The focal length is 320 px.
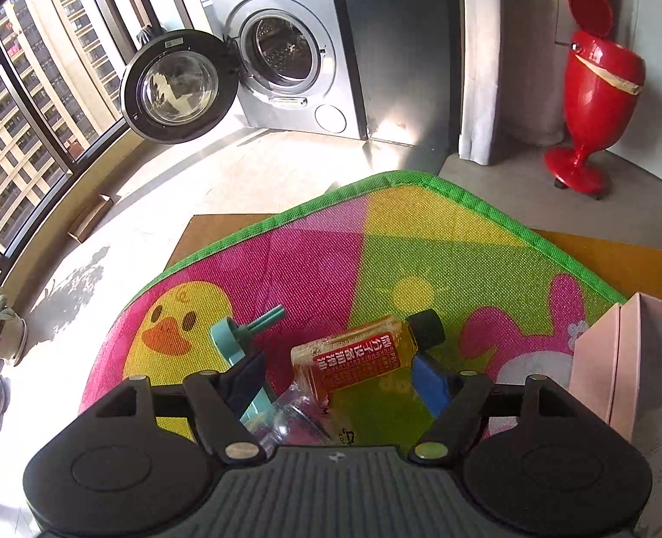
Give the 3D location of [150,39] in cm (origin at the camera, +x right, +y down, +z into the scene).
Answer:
(-94.9, -121.1, 115.3)

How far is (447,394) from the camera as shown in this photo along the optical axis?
0.090 metres

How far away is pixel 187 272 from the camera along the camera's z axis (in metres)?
0.236

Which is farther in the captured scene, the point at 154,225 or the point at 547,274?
the point at 154,225

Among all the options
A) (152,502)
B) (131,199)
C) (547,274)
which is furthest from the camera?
(131,199)

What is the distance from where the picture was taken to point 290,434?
0.112 m

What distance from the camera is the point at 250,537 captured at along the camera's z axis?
34 millimetres

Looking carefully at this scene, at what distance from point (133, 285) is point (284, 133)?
35.46 inches

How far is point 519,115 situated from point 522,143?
0.128 meters

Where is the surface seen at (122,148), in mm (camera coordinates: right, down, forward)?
(-1206, -708, 1468)

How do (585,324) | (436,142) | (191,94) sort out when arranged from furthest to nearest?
1. (191,94)
2. (436,142)
3. (585,324)

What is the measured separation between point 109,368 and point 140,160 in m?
1.826

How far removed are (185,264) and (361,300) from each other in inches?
5.81

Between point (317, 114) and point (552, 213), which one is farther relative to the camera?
point (317, 114)

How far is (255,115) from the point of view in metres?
1.314

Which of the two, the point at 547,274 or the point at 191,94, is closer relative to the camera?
the point at 547,274

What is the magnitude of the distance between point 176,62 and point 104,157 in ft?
2.614

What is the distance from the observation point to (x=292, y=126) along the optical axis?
1276 millimetres

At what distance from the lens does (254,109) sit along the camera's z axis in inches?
50.49

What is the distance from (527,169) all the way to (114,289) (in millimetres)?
1591

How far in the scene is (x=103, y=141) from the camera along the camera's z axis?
1392mm

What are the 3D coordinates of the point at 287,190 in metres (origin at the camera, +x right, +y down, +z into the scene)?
(-0.154, -0.278, 1.109)

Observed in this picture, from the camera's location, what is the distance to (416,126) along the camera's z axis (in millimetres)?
1019
